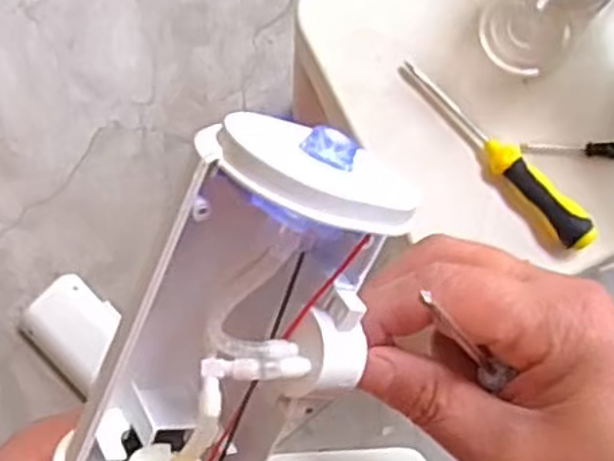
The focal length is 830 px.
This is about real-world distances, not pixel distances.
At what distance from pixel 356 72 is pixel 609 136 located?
168 mm

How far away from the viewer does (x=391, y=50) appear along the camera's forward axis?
542 mm

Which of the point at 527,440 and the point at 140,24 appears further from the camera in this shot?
the point at 140,24

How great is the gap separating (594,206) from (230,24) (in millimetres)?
413

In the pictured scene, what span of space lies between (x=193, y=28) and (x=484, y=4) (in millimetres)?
337

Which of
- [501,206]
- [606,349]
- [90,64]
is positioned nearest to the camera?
[606,349]

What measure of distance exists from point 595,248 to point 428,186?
11.1 centimetres

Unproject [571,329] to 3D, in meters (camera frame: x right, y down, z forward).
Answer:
(0.074, 0.028, 0.230)

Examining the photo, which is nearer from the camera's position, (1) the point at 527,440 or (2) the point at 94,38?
(1) the point at 527,440

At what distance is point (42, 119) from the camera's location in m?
0.775

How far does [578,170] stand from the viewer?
528 mm

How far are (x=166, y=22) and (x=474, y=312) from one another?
62.5cm

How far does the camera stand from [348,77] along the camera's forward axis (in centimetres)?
53.9

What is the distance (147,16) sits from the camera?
79.4cm

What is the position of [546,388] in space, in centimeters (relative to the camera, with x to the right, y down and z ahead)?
(6.7, 4.5, 23.2)

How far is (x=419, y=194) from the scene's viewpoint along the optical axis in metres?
0.528

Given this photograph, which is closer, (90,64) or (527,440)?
(527,440)

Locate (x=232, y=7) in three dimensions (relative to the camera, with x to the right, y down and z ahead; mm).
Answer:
(-71, -213, 795)

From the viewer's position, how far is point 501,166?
51.9 cm

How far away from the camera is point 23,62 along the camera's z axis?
78.8cm

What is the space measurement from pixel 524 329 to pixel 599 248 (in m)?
0.312

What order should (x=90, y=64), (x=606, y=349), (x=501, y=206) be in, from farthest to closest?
(x=90, y=64) → (x=501, y=206) → (x=606, y=349)

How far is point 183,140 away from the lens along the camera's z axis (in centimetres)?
76.8
